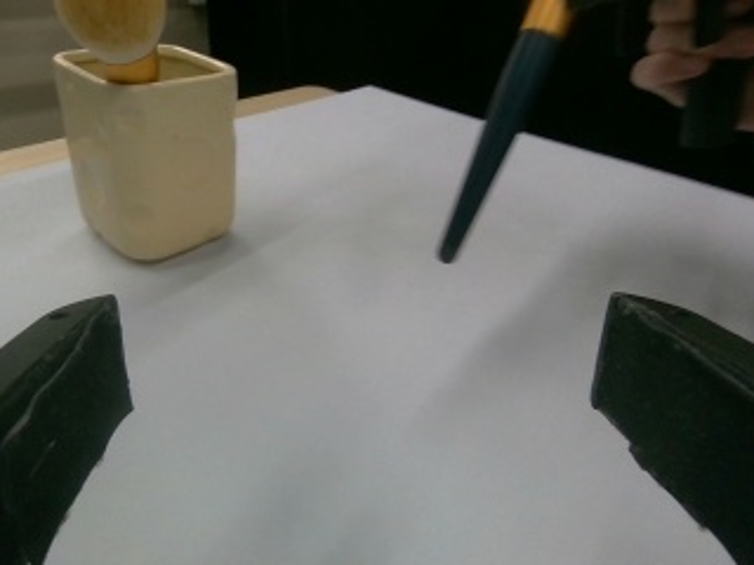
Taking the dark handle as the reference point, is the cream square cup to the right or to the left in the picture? Left
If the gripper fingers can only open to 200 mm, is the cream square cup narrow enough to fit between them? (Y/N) Y
